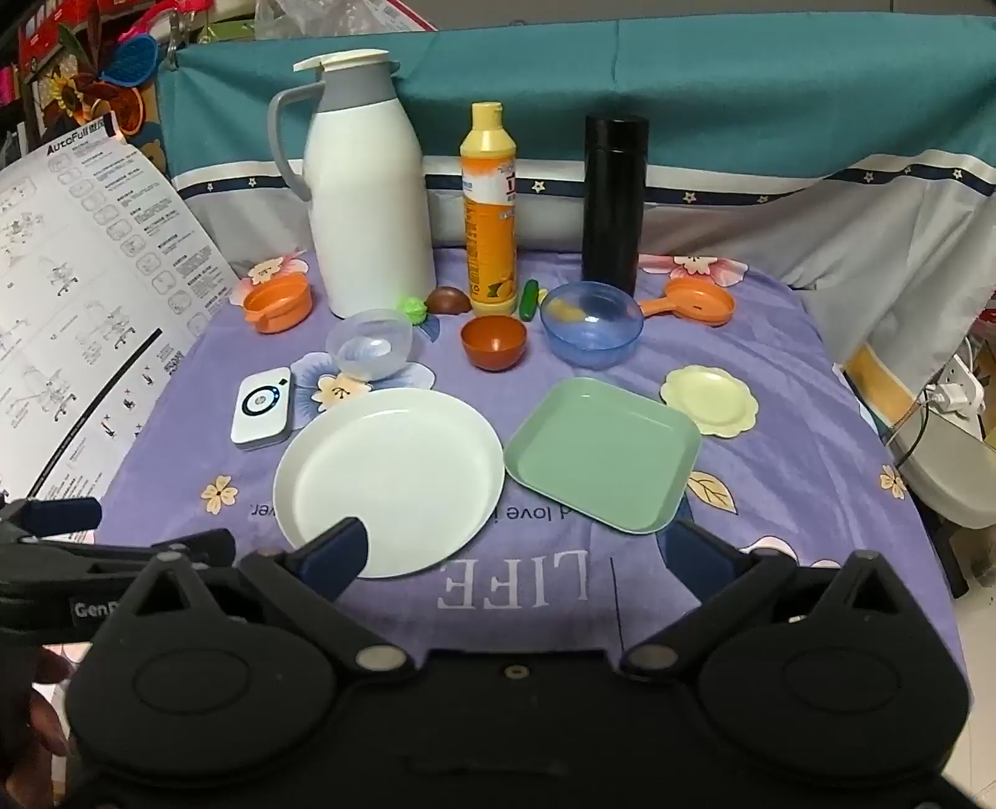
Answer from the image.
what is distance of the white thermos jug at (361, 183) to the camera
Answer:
Its depth is about 42.1 centimeters.
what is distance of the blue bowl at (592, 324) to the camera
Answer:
Its depth is about 48.9 centimeters.
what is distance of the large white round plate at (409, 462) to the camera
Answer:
Its depth is about 37.9 centimeters.
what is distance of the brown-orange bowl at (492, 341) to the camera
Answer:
Its depth is about 47.0 centimeters.
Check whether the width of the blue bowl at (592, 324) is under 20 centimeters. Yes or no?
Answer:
Yes.
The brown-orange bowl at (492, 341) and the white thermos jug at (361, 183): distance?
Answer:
Looks like 22.0 centimeters.
